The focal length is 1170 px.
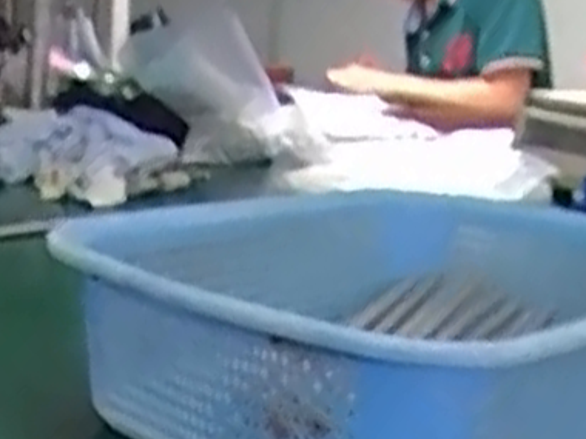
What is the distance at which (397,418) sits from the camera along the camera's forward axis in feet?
1.38

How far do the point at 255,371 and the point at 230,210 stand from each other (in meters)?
0.21

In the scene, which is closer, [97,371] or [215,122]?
[97,371]

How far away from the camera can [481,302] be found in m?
0.70

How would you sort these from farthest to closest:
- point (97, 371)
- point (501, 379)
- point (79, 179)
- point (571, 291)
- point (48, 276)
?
point (48, 276), point (79, 179), point (571, 291), point (97, 371), point (501, 379)

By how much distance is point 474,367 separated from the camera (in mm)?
404

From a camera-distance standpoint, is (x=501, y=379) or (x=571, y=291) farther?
(x=571, y=291)

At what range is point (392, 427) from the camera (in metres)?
0.42

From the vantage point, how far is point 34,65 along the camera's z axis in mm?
1396

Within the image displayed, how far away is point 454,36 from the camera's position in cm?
156.6

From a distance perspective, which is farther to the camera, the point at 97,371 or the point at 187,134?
the point at 187,134

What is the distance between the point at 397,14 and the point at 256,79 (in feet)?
1.61

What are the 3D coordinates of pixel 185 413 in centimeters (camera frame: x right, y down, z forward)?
(-4.4, 8.0, 47.8)

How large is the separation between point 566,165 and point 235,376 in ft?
2.33

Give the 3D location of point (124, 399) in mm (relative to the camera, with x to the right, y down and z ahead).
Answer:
(-73, 78, 500)

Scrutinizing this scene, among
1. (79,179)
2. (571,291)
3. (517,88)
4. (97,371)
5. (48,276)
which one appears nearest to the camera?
(97,371)

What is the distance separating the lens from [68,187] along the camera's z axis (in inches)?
39.67

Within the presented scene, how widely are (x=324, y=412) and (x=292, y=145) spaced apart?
0.83 m

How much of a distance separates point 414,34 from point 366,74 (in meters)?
0.10

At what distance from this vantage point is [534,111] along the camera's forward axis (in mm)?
1163

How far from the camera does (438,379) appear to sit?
408 mm

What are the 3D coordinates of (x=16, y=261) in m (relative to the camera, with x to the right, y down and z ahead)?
(-0.294, 0.044, 1.239)

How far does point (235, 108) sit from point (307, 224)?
54.1cm
